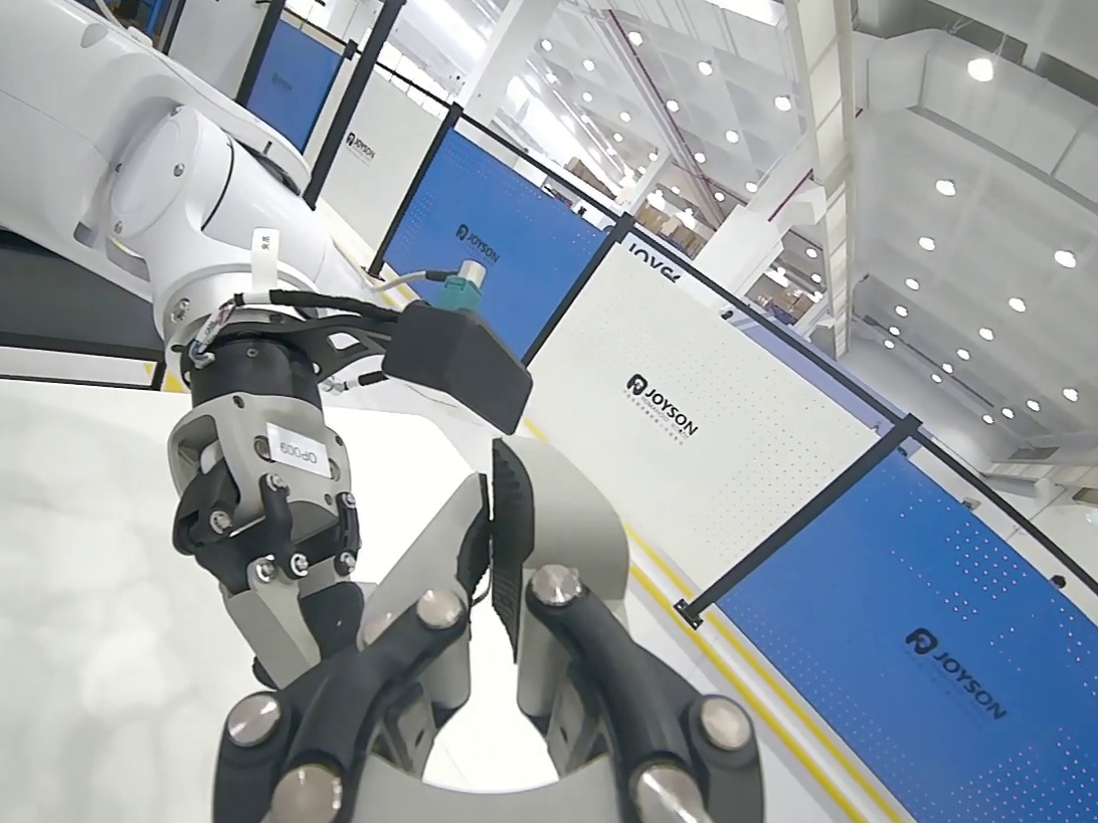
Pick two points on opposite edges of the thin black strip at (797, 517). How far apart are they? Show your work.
Real size ≈ 99.3 cm
Endpoints: (685, 617), (912, 415)
Size in the image = √((912 - 685)² + (617 - 415)²) = 304 px
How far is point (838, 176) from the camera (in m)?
4.349
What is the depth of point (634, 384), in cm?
176.0
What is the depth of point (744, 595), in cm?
168.1
